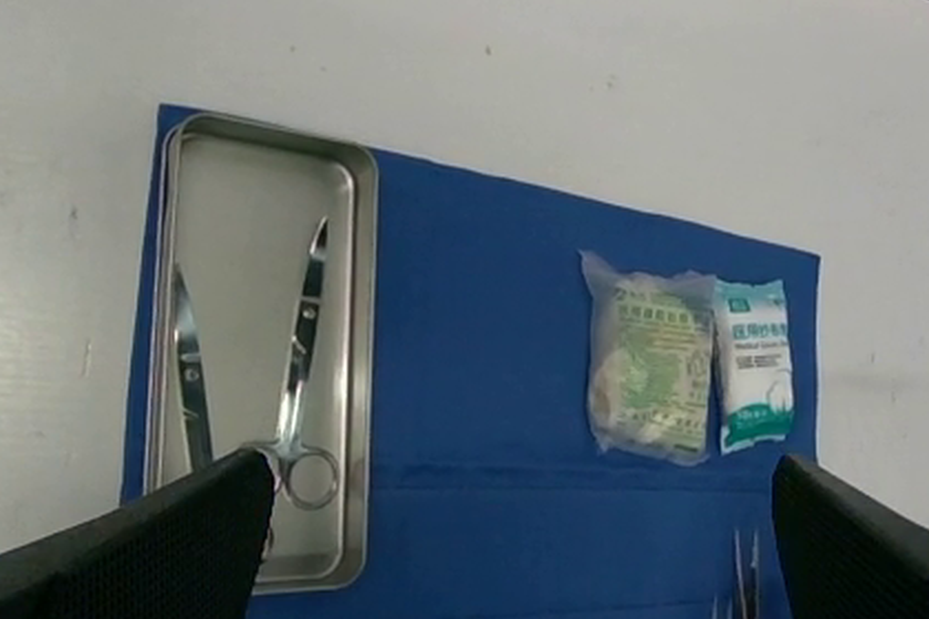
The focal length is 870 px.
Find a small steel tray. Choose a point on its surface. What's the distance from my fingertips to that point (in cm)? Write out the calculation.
Where the fingertips would meet: at (517, 471), depth ≈ 14.9 cm
Small steel tray: at (248, 186), depth ≈ 39.4 cm
Forward = object depth - fingertip depth = 39.4 - 14.9 = 24.5 cm
Right of the fingertips ≈ -13.2 cm
Down from the fingertips ≈ -10.1 cm
Distance = sqrt(forward^2 + right^2 + down^2) = sqrt(24.5^2 + (-13.2)^2 + (-10.1)^2) = 29.6 cm
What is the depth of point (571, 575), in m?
0.472
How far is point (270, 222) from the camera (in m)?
0.398
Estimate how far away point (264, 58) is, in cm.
40.3
